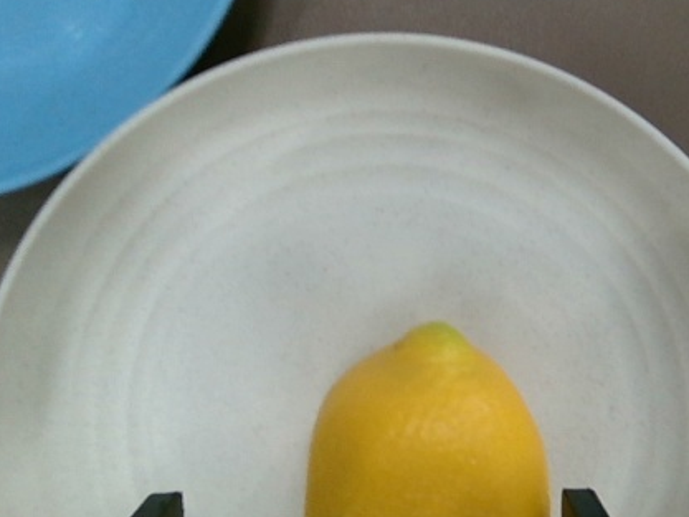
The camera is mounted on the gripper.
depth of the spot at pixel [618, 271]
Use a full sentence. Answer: In camera coordinates, the spot at pixel [618, 271] has a depth of 7.0 in.
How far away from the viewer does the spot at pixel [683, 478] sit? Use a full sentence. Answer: From where the picture was taken, the spot at pixel [683, 478] is about 7.0 in away.
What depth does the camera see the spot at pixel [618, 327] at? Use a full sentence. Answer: The spot at pixel [618, 327] has a depth from the camera of 7.2 in.
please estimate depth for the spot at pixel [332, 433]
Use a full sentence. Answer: The distance from the camera to the spot at pixel [332, 433] is 6.9 in.
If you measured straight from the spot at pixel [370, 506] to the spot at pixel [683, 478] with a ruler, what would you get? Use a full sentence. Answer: The distance of the spot at pixel [370, 506] from the spot at pixel [683, 478] is about 3.7 in.
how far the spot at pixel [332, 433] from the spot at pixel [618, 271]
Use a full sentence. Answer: Between the spot at pixel [332, 433] and the spot at pixel [618, 271], the distance is 3.7 in.
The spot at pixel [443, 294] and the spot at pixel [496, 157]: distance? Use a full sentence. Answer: distance from the spot at pixel [443, 294] to the spot at pixel [496, 157] is roughly 1.7 in
